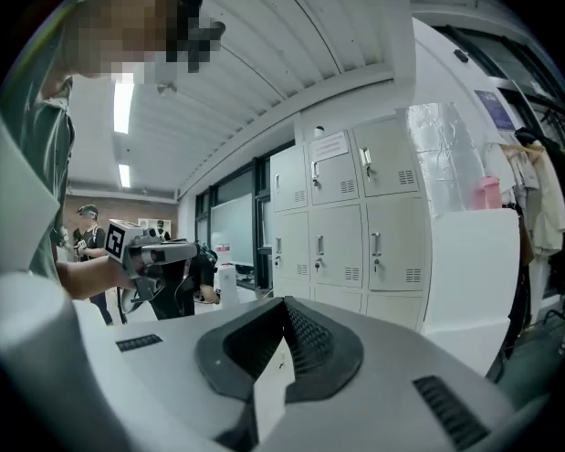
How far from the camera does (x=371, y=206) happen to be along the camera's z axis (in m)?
0.592

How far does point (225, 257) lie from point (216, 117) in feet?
6.529

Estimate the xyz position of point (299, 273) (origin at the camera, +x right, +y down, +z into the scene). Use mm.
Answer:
(104, 286, 805)

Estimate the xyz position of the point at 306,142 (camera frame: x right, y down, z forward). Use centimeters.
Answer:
(15.4, -54.7, 83.1)

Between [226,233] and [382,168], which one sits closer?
[382,168]

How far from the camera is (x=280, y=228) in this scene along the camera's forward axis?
0.913 metres

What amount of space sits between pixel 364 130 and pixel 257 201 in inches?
68.05

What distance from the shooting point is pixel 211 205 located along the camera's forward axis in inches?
126.55

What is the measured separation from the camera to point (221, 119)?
1.620m

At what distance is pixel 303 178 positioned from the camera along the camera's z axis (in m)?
0.829

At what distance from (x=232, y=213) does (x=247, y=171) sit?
2.840 ft

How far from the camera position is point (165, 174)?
2854 mm

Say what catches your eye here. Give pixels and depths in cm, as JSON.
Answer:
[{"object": "lockers", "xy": [356, 224], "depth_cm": 63.2}]

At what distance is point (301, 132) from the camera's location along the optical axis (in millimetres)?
1369

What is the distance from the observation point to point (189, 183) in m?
3.334

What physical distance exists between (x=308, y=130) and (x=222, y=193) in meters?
2.491

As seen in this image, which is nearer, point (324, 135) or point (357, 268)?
point (357, 268)

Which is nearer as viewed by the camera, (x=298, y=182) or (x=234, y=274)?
(x=298, y=182)
